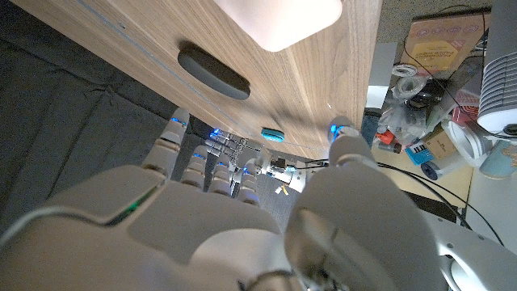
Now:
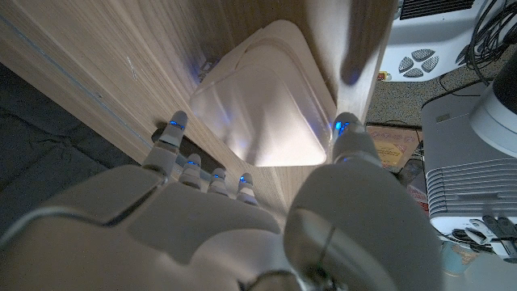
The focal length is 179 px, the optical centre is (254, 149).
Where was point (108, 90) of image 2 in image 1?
[129, 16]
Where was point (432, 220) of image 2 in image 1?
[481, 119]
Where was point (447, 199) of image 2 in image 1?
[506, 91]
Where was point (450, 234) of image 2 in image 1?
[501, 132]
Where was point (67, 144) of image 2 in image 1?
[110, 91]
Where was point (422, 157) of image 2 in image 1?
[484, 51]
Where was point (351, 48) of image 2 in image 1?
out of view
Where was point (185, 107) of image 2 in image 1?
[201, 12]
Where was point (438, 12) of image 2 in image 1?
out of view
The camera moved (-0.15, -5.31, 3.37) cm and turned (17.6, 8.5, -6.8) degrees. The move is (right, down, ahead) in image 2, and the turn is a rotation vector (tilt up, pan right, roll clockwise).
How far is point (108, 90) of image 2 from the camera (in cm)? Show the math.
Same point in image 1: (129, 16)
Lens distortion: small, but non-square pixels can throw off triangulation
Estimated depth: about 30.8 cm
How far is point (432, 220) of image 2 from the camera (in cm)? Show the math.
Same point in image 1: (481, 119)
Lens distortion: small, but non-square pixels can throw off triangulation
Estimated depth: about 70.7 cm
